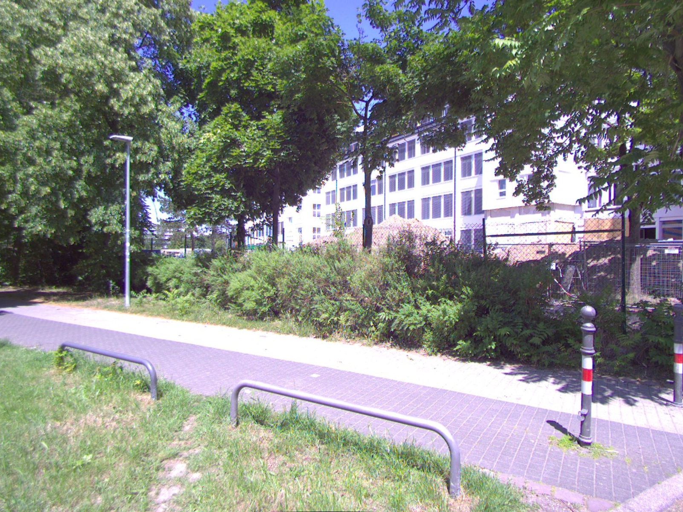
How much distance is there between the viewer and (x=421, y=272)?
773 centimetres

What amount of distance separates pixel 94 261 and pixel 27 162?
390 centimetres

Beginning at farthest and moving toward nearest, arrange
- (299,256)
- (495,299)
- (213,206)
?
1. (213,206)
2. (299,256)
3. (495,299)

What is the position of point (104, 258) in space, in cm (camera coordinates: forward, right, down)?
(1516, -867, 9)

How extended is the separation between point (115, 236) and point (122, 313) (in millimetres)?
4325

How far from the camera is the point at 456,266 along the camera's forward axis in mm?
6675

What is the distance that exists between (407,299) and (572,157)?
3706mm

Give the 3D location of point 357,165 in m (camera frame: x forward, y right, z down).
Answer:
(9.65, 0.37, -2.00)

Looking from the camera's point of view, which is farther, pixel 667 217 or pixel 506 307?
pixel 667 217

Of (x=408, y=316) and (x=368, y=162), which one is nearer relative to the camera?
(x=408, y=316)

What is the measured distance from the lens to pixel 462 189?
160 feet

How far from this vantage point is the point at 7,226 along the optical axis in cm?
1911

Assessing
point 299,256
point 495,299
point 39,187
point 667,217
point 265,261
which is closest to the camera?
point 495,299

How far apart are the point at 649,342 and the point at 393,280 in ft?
12.8

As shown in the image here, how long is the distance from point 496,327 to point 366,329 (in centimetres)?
231

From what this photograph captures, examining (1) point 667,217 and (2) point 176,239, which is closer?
(1) point 667,217

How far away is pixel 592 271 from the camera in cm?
1716

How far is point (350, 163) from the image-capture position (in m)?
9.48

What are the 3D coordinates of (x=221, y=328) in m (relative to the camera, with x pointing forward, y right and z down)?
(8.28, -2.38, 1.39)

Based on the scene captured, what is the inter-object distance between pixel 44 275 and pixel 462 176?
41076mm

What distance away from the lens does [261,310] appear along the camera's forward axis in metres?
9.46

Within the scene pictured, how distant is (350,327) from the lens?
799cm

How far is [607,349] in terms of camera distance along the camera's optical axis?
6.26 meters
